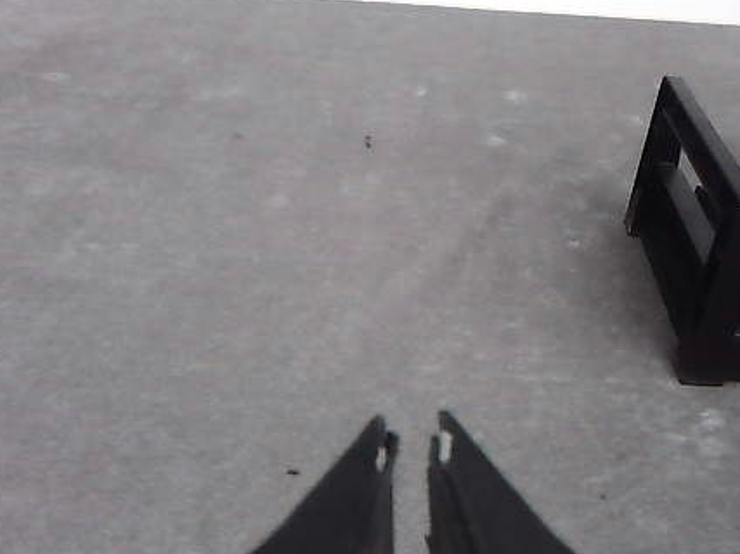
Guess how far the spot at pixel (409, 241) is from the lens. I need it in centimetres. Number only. 38.0
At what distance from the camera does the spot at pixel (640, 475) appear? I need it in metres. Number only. 0.264
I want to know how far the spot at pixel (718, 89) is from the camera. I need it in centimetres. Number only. 55.9
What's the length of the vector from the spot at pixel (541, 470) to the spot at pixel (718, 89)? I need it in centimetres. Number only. 40.7
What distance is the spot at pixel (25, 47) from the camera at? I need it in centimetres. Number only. 57.6
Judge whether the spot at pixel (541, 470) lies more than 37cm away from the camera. no
